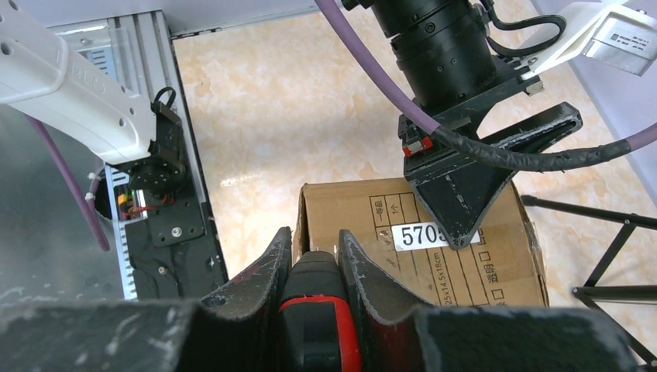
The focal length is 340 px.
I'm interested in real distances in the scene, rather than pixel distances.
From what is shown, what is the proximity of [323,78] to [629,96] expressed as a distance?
53.6 centimetres

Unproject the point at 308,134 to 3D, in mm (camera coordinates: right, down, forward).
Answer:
(-32, -86, 540)

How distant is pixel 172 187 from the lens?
17.73 inches

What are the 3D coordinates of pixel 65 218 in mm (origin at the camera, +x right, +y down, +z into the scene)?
(-365, 43, 459)

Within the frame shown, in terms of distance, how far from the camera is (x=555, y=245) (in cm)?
52.5

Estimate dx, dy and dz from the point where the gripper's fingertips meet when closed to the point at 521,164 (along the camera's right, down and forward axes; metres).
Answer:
(0.104, -0.033, 0.023)

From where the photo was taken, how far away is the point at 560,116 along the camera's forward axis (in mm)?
183

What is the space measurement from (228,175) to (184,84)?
177 millimetres

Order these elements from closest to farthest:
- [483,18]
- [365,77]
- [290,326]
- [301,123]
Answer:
1. [290,326]
2. [483,18]
3. [301,123]
4. [365,77]

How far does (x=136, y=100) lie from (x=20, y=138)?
299mm

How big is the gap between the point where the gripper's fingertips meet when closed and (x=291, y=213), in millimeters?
353

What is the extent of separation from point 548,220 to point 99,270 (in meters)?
0.670

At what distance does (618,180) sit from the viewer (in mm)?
572

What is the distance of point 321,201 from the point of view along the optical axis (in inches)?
10.12

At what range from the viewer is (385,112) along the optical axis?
565 mm

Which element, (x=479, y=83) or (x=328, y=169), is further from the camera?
(x=328, y=169)

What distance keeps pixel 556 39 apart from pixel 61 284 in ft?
1.909

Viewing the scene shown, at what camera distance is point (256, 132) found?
53.2 centimetres

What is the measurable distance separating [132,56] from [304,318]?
61.6 centimetres

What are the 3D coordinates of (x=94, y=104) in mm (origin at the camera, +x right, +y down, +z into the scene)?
(-201, -72, 285)

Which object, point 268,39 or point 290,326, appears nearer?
point 290,326

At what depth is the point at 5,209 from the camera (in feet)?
1.492

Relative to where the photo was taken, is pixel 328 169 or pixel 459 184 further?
pixel 328 169

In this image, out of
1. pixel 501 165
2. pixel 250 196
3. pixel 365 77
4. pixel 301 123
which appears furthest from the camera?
pixel 365 77

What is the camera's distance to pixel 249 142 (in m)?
0.525

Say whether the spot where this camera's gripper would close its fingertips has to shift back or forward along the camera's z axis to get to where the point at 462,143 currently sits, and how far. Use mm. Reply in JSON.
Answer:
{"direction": "forward", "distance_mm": 30}

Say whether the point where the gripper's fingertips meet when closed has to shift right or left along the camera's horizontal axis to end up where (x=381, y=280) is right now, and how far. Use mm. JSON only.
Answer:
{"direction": "right", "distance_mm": 18}
